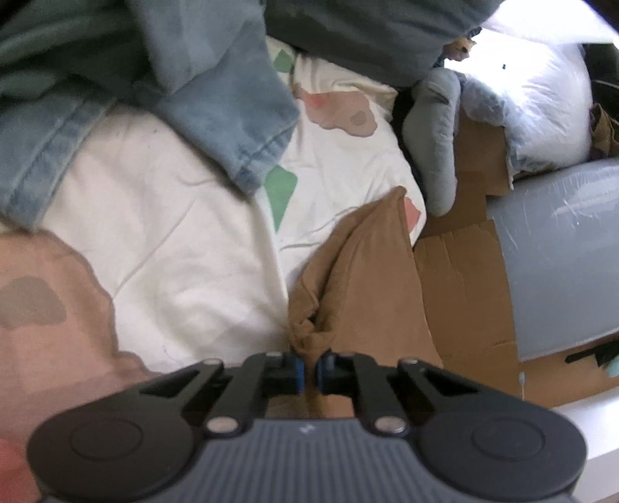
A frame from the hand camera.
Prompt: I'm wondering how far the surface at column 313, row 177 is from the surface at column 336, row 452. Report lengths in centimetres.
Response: 22.7 cm

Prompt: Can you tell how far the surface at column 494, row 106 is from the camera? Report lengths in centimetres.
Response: 43.9 cm

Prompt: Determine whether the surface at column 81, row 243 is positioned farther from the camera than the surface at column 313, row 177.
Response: no

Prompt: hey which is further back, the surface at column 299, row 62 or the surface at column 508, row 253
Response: the surface at column 508, row 253

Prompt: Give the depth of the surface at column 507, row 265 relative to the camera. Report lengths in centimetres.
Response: 55.8 cm

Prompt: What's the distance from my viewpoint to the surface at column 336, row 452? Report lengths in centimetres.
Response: 5.0 cm

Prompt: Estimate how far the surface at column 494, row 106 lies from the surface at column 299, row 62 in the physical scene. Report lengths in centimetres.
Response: 45.4 cm

